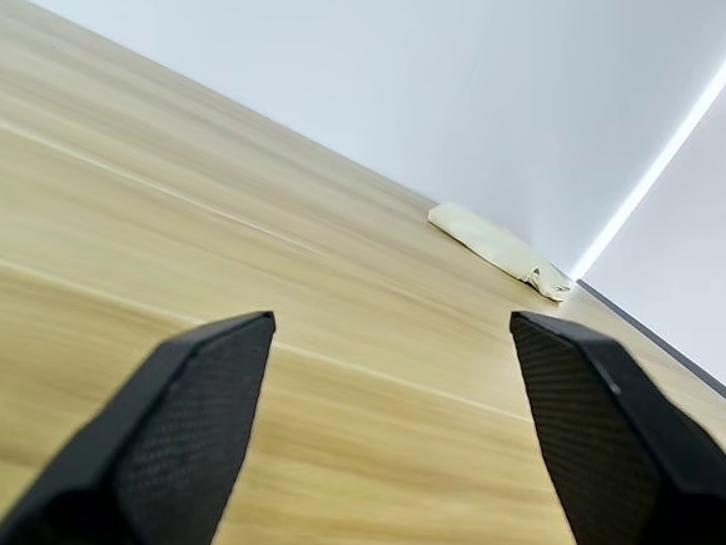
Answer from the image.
How much distance separates the camera from pixel column 722, row 99, in millimeters? A rough figure will do. Write numbers in words.
=> Seven hundred eighty millimetres.
Find the distance between pixel column 645, row 177 and the camera. Use millimeters. A rough figure will do. Write numbers in words.
=> Eight hundred twenty-three millimetres.
Estimate how far from the lens pixel column 177, row 440 is. Use millimeters. A rough figure will do. Write numbers in words.
=> Fifty-eight millimetres.
Give me the depth of pixel column 109, row 159. Use millimeters. A rough figure will do. Write numbers in words.
=> Two hundred sixty-seven millimetres.
Along the viewing direction, how far away is pixel column 585, row 363, in millimeters? A rough figure will do. Write numbers in words.
=> Sixty-seven millimetres.
Does pixel column 482, row 293 fall at a range of less than 800 millimetres from the camera? Reply YES or NO.
=> YES.
Estimate depth: pixel column 212, row 247. Use millimeters. A rough figure will do. Write numbers in words.
=> Two hundred thirty-four millimetres.
